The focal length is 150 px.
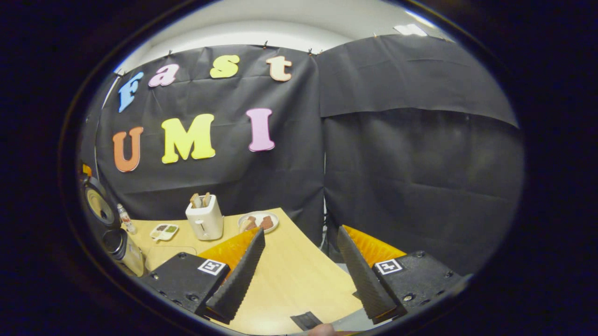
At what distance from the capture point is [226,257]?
81mm

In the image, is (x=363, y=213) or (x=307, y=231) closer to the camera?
(x=363, y=213)

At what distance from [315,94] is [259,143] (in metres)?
0.63

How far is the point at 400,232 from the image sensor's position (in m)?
0.68

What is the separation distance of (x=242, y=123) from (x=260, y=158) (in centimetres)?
29.5

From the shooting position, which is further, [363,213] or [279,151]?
[279,151]

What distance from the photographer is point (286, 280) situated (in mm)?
335

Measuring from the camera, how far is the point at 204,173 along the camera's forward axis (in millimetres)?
782

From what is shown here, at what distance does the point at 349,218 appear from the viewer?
3.255ft

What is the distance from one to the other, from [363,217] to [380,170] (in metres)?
0.38

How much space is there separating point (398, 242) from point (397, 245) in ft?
0.07

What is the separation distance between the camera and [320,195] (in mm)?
1184

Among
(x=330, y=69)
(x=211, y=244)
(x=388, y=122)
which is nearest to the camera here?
(x=211, y=244)

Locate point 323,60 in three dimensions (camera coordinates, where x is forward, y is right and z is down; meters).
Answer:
(0.940, 0.201, -1.080)

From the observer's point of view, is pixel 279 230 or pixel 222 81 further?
pixel 222 81

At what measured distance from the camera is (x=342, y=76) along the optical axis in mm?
850

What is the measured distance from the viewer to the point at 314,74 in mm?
1016

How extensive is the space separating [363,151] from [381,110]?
0.31m

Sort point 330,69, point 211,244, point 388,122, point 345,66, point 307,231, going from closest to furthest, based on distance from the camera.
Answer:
point 211,244
point 388,122
point 345,66
point 330,69
point 307,231

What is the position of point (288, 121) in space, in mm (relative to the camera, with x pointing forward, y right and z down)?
(1020, -90, -412)

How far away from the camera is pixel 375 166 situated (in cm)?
79.9

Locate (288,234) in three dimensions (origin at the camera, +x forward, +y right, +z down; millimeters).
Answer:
(590, -54, 308)

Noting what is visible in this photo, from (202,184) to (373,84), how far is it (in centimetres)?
125.9
